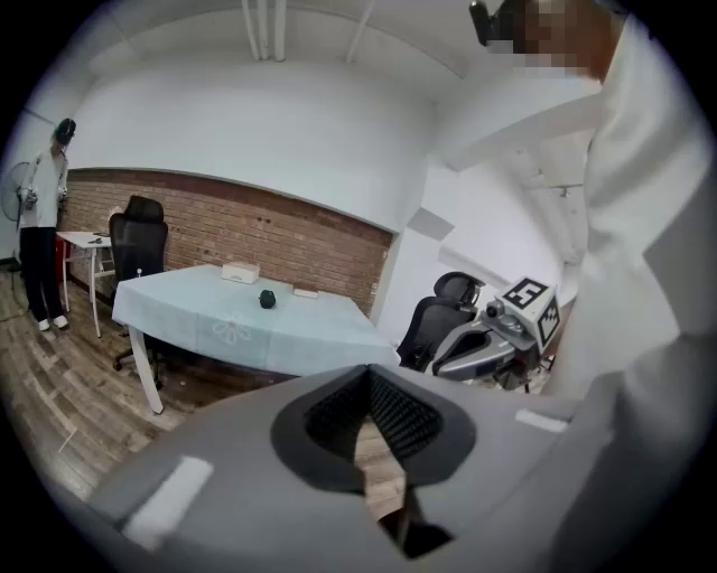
[request] Can you estimate how far the surface at x=433, y=281 is from the dark blob @ x=267, y=299?
[reply] The real-world distance between the dark blob @ x=267, y=299 and the surface at x=433, y=281 is approximately 1.4 metres.
[request] From where this photo was taken, how far away is the dark blob @ x=267, y=299?
[reply] The range from the camera to the dark blob @ x=267, y=299 is 0.7 metres.
[request] Compute the depth of the surface at x=455, y=165 in camera coordinates.
[reply] The photo places the surface at x=455, y=165 at a depth of 1.2 metres.
